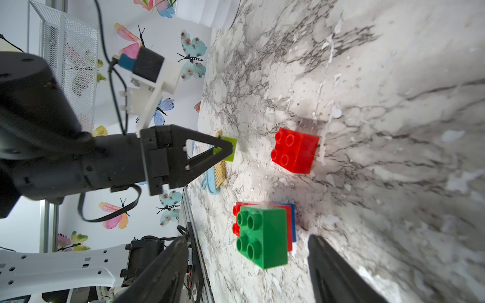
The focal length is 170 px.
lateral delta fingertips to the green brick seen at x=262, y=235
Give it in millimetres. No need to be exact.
right 11
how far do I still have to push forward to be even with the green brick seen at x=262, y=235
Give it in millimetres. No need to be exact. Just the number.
10
